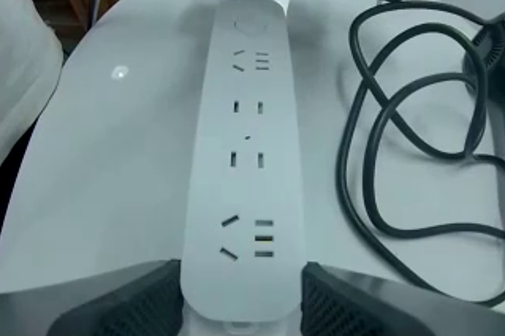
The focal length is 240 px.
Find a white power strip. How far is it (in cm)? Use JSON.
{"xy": [244, 246], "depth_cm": 9.3}
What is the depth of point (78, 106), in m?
0.17
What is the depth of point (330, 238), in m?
0.13
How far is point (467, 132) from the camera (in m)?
0.16
